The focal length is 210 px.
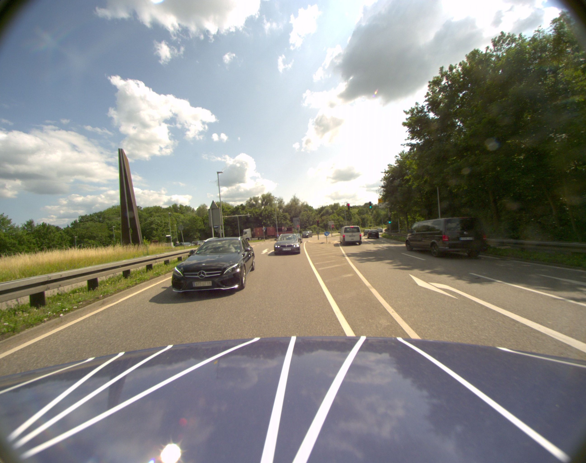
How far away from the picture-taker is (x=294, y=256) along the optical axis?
45.9ft

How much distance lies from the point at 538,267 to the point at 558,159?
4.83m

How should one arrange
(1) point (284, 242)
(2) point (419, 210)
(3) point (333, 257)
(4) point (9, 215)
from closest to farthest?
1. (3) point (333, 257)
2. (1) point (284, 242)
3. (2) point (419, 210)
4. (4) point (9, 215)

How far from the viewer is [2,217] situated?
162 feet

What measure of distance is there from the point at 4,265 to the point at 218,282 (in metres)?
13.9

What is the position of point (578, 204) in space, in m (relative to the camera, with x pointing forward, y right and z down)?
(12.03, 16.64, -1.73)

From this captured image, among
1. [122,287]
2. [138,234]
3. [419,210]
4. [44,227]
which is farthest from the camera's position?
[44,227]

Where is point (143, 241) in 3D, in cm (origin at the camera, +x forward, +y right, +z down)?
(2659, -1946, 93)

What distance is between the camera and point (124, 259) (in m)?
15.6

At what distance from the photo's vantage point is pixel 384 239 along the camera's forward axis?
30.5m

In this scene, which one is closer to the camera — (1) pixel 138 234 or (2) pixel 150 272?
(2) pixel 150 272

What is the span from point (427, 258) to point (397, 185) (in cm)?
1701

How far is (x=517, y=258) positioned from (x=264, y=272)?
10.9 metres

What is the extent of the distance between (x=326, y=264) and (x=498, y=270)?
6444mm

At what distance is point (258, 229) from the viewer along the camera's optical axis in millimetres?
61972

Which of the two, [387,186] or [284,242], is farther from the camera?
[387,186]

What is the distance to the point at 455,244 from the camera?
8737mm

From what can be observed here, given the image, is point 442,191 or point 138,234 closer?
point 442,191

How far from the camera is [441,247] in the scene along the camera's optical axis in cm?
988

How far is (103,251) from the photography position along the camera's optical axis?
14533 mm

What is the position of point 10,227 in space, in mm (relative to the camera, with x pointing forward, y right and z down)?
(50868, -70201, -1435)

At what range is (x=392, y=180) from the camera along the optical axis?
2671cm

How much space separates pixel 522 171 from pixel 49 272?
24217 millimetres
